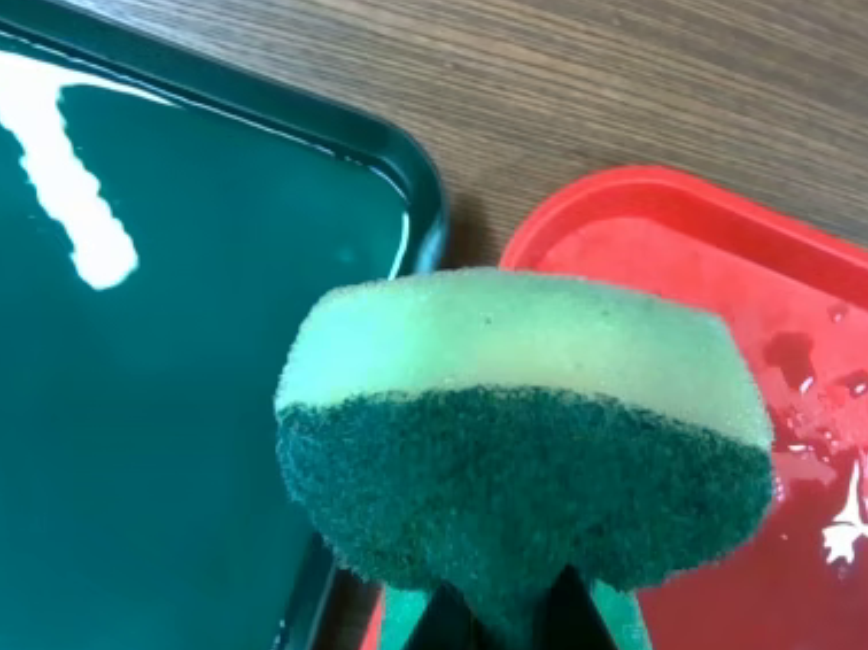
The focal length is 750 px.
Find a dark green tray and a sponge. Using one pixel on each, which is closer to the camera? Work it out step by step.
Dark green tray: at (47, 536), depth ≈ 21.8 cm
Sponge: at (527, 432), depth ≈ 7.9 cm
Compare the depths: 7.9 < 21.8
Closer: sponge
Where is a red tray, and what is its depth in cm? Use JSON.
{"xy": [864, 639], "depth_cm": 27.3}
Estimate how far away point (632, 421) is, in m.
0.08
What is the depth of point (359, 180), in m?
0.23
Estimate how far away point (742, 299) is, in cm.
25.4
